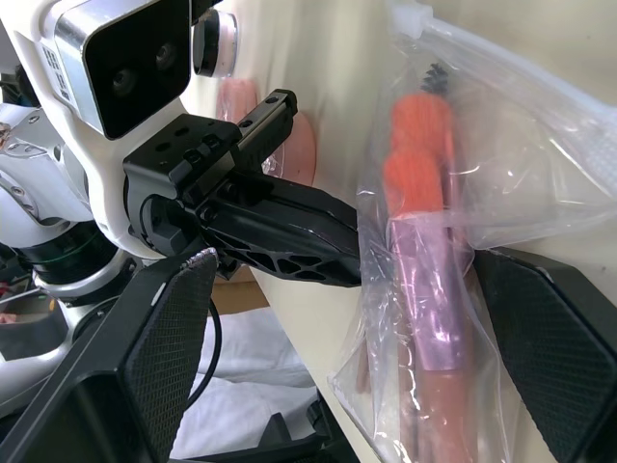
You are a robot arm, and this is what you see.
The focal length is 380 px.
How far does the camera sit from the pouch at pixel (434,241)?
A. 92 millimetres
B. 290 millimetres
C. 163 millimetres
A
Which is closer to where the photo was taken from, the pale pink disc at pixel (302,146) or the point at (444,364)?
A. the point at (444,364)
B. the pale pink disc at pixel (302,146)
A
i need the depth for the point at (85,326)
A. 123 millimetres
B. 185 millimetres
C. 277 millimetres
C
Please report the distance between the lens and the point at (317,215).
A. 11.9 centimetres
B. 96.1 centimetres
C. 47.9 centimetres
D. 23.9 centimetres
A
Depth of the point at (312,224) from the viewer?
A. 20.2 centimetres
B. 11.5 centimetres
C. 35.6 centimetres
B
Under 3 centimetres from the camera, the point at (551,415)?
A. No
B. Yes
A
